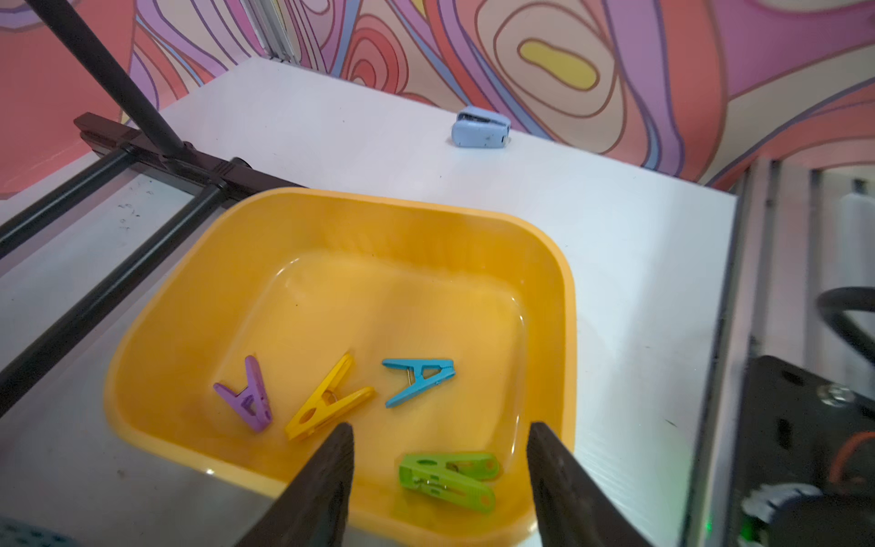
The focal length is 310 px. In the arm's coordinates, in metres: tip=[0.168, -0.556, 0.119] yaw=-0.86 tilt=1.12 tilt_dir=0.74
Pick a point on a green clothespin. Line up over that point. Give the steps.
Green clothespin: pixel (442, 475)
Going straight down, the gripper lands at: (448, 474)
Gap right in the image ≈ -0.003 m
Gap up in the image ≈ -0.001 m
Image right, in the arm's axes = (cos(yaw), sin(yaw)) = (cos(-0.86), sin(-0.86)) = (0.652, -0.758)
Image up, in the arm's axes = (-sin(yaw), cos(yaw)) = (0.758, 0.652)
Move = gap right * image right + gap up * image up = -0.003 * (0.652, -0.758) + (-0.001) * (0.758, 0.652) = (-0.003, 0.002) m
Target = tip + move = (0.168, -0.556) + (-0.003, 0.002) = (0.165, -0.554) m
Distance to move = sqrt((-0.003)^2 + 0.002^2) = 0.004 m
Lined up before the move (within 0.02 m)? 0.004 < 0.02, so yes
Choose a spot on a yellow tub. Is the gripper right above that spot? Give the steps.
Yellow tub: pixel (314, 276)
Going straight down, the gripper lands at: (448, 474)
Gap right in the image ≈ -0.112 m
Gap up in the image ≈ 0.136 m
Image right, in the arm's axes = (cos(yaw), sin(yaw)) = (cos(-0.86), sin(-0.86)) = (0.652, -0.758)
Image up, in the arm's axes = (-sin(yaw), cos(yaw)) = (0.758, 0.652)
Move = gap right * image right + gap up * image up = -0.112 * (0.652, -0.758) + 0.136 * (0.758, 0.652) = (0.030, 0.174) m
Target = tip + move = (0.168, -0.556) + (0.030, 0.174) = (0.198, -0.382) m
Distance to move = sqrt(0.030^2 + 0.174^2) = 0.177 m
Lined up (within 0.02 m)? 0.177 >= 0.02, so no
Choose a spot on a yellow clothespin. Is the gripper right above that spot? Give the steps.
Yellow clothespin: pixel (323, 407)
Going straight down, the gripper lands at: (448, 474)
Gap right in the image ≈ -0.078 m
Gap up in the image ≈ 0.034 m
Image right, in the arm's axes = (cos(yaw), sin(yaw)) = (cos(-0.86), sin(-0.86)) = (0.652, -0.758)
Image up, in the arm's axes = (-sin(yaw), cos(yaw)) = (0.758, 0.652)
Move = gap right * image right + gap up * image up = -0.078 * (0.652, -0.758) + 0.034 * (0.758, 0.652) = (-0.025, 0.081) m
Target = tip + move = (0.168, -0.556) + (-0.025, 0.081) = (0.143, -0.475) m
Distance to move = sqrt((-0.025)^2 + 0.081^2) = 0.085 m
Lined up (within 0.02 m)? 0.085 >= 0.02, so no
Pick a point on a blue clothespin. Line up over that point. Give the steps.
Blue clothespin: pixel (414, 365)
Going straight down, the gripper lands at: (448, 474)
Gap right in the image ≈ -0.021 m
Gap up in the image ≈ 0.058 m
Image right, in the arm's axes = (cos(yaw), sin(yaw)) = (cos(-0.86), sin(-0.86)) = (0.652, -0.758)
Image up, in the arm's axes = (-sin(yaw), cos(yaw)) = (0.758, 0.652)
Move = gap right * image right + gap up * image up = -0.021 * (0.652, -0.758) + 0.058 * (0.758, 0.652) = (0.030, 0.054) m
Target = tip + move = (0.168, -0.556) + (0.030, 0.054) = (0.198, -0.502) m
Distance to move = sqrt(0.030^2 + 0.054^2) = 0.062 m
Lined up before the move (within 0.02 m)? 0.062 >= 0.02, so no
